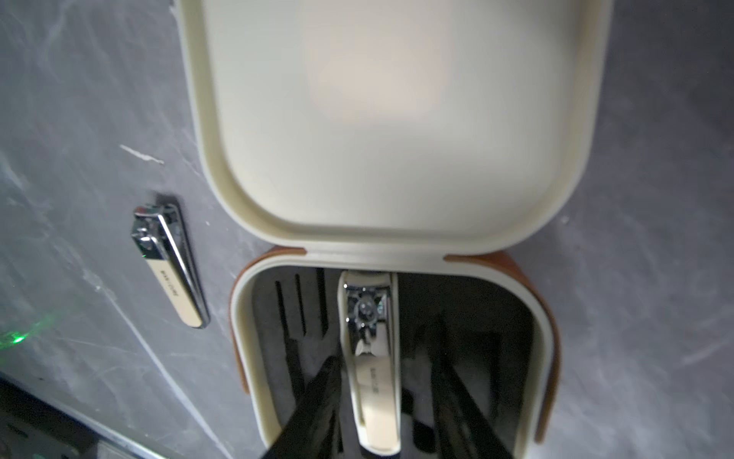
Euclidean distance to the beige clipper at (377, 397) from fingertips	0.4in
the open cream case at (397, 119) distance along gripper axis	0.9in
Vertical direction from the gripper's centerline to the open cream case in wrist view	Up
